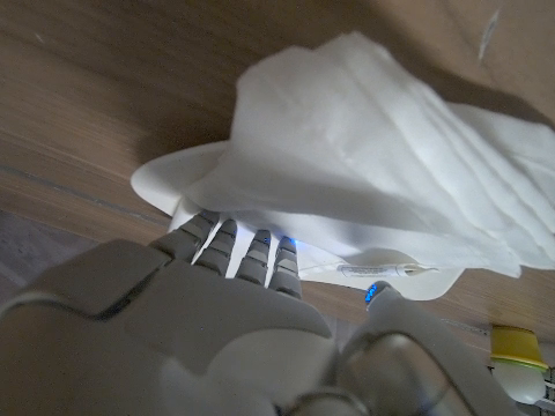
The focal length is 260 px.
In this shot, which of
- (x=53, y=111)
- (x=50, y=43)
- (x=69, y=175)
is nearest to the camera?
(x=50, y=43)

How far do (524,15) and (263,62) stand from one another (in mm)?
79

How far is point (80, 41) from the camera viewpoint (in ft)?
0.372

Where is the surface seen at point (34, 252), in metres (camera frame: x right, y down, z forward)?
(-0.449, 0.076, 0.446)

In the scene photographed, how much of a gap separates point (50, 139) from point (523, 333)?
0.534 metres

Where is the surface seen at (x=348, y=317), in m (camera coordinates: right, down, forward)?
(0.151, 0.218, 0.555)

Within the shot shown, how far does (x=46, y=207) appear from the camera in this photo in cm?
35.8

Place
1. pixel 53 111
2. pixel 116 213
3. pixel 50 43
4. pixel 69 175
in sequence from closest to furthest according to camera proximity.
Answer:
pixel 50 43, pixel 53 111, pixel 69 175, pixel 116 213

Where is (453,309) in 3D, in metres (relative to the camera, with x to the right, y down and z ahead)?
(0.215, 0.115, 0.324)

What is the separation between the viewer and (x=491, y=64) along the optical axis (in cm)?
9.0

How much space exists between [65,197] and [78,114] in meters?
0.201

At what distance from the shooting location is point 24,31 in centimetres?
11.5

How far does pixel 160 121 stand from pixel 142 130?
0.061ft

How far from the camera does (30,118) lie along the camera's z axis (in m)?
0.174

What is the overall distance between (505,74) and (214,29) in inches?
4.03

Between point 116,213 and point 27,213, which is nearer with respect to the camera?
point 116,213

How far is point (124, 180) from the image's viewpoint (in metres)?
0.225

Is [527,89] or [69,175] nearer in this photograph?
[527,89]

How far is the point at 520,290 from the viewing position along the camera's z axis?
234mm

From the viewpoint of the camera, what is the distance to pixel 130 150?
0.592 feet

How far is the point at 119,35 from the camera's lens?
107 millimetres

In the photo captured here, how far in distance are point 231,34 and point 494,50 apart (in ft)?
0.287

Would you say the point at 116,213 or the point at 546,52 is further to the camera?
the point at 116,213
